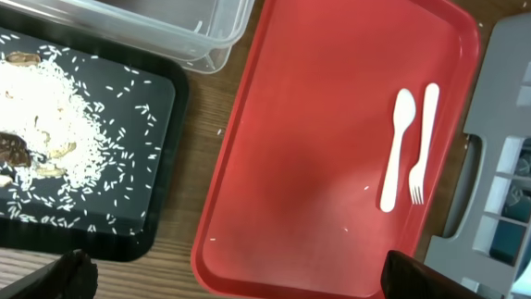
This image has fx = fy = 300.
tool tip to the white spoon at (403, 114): 36.1 cm
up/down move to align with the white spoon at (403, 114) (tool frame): Down by 4.1 cm
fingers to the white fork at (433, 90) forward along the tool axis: 31.6 cm
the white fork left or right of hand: Right
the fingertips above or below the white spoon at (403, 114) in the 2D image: Below
